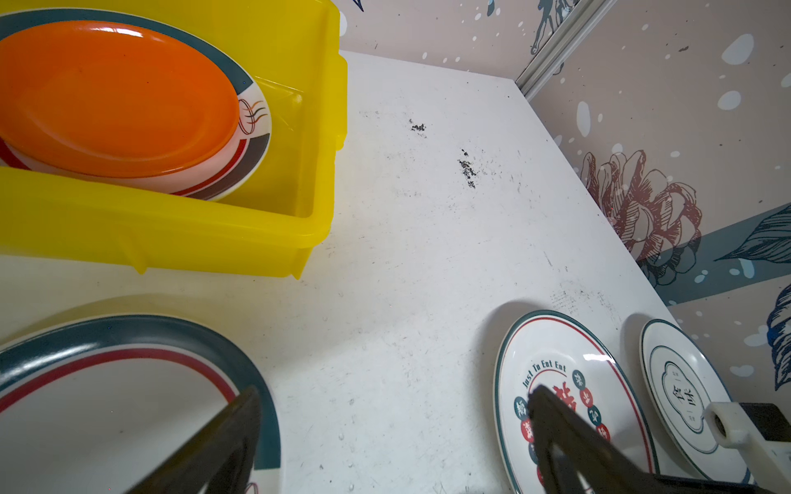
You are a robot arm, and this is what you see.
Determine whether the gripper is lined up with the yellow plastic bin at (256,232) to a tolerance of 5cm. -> No.
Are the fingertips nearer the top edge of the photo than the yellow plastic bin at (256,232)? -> No.
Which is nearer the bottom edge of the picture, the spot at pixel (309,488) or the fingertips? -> The spot at pixel (309,488).
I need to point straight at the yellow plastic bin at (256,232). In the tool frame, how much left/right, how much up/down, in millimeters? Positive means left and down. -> 69, -27
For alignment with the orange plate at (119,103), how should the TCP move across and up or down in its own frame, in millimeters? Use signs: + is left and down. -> 207, -80
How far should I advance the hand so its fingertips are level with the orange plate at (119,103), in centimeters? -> 17.4
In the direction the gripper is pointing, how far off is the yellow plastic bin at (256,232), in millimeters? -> 70
